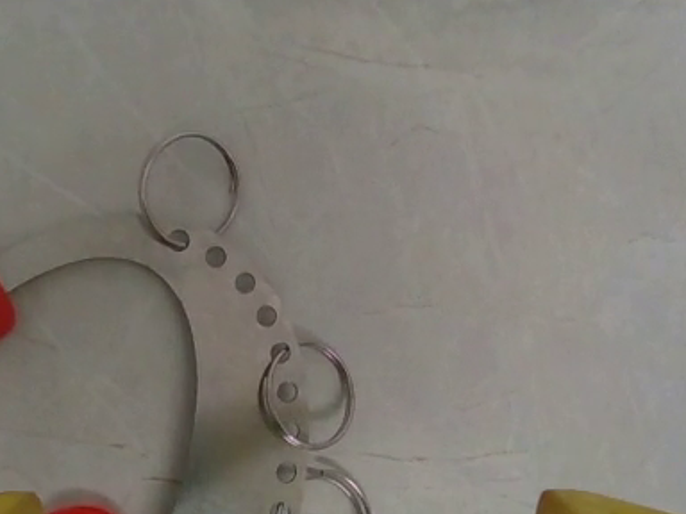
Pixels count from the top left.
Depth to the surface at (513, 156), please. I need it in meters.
Somewhere near 0.176 m.
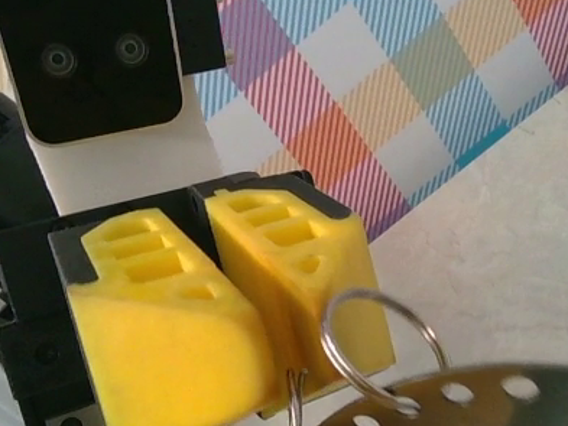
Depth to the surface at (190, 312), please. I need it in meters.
Somewhere near 0.086 m.
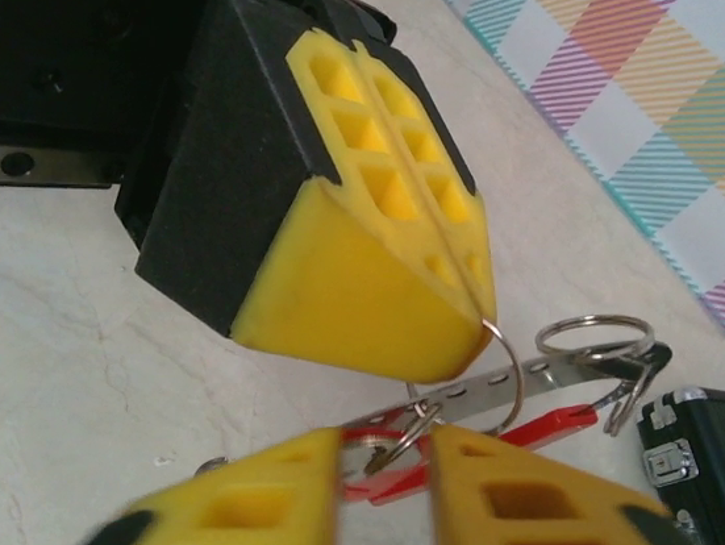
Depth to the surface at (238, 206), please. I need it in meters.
Somewhere near 0.085 m.
